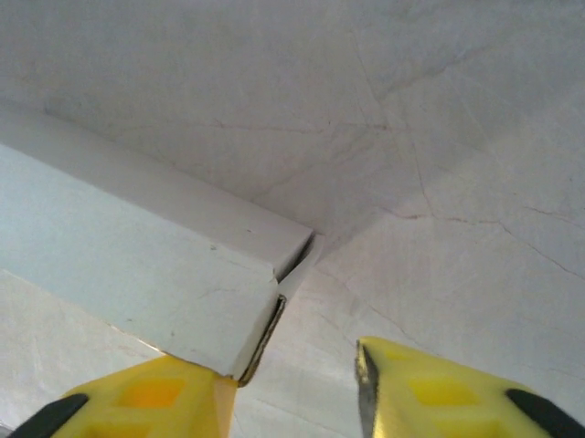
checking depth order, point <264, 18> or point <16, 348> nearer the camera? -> point <264, 18>
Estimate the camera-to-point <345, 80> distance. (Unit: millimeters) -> 205 millimeters
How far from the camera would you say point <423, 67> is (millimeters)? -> 198 millimeters
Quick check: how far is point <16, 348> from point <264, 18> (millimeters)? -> 281 millimeters
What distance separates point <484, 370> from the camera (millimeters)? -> 207 millimeters
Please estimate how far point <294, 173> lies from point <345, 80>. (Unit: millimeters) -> 61 millimeters
